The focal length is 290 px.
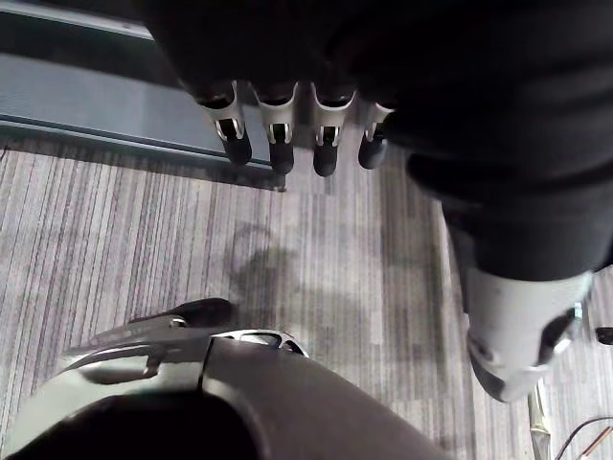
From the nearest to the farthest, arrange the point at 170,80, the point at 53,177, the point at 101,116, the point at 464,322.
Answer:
1. the point at 101,116
2. the point at 170,80
3. the point at 53,177
4. the point at 464,322

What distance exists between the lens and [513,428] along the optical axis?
741 millimetres

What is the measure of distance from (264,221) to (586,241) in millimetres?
602

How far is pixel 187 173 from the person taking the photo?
24.02 inches

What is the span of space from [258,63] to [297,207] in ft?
1.96

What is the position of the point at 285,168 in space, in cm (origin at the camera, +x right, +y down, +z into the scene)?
(-1.8, -4.2, 17.5)

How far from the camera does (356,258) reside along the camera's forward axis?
69.4 cm

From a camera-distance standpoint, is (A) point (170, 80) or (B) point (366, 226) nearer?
(A) point (170, 80)

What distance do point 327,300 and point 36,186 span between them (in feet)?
1.94

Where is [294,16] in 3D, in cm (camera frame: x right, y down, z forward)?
(-0.4, -4.6, 6.0)

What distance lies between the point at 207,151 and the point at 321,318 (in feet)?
1.32

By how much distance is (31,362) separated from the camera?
0.47m

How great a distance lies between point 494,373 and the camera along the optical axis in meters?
0.11

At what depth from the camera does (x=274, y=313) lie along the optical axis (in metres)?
0.61

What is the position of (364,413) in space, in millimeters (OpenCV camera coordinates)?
(18, 64, 108)

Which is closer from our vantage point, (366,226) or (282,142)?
(282,142)

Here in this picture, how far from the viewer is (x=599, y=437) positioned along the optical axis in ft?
2.69

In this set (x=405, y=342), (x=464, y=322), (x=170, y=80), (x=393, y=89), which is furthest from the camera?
(x=464, y=322)

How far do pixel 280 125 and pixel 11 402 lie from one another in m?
0.64

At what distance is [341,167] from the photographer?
73.3cm

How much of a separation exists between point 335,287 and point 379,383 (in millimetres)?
234

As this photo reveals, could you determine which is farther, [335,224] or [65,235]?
[335,224]

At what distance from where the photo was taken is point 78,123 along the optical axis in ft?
1.43
